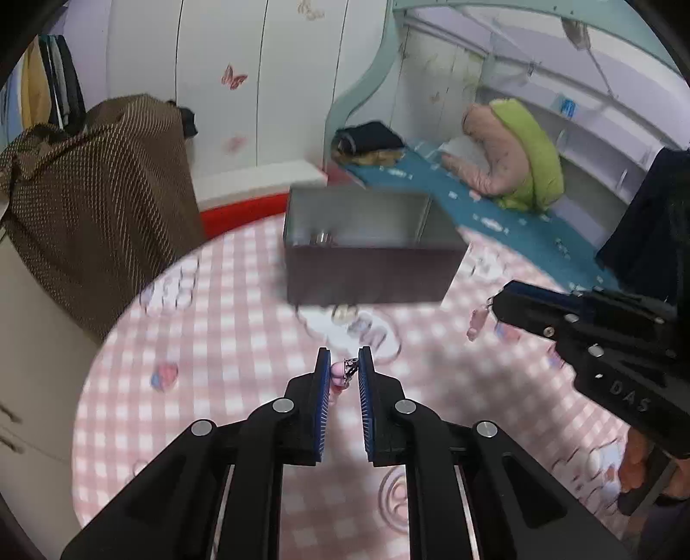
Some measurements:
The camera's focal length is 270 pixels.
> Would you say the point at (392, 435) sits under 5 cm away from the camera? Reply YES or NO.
NO
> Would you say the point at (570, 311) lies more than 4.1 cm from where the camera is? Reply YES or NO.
YES
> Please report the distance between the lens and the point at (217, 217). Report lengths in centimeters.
100.0 cm from the camera.
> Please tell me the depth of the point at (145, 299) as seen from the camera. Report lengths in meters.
About 0.208 m.
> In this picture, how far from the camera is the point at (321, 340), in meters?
I'd estimate 0.204 m.
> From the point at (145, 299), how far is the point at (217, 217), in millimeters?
Straight line: 917 mm.
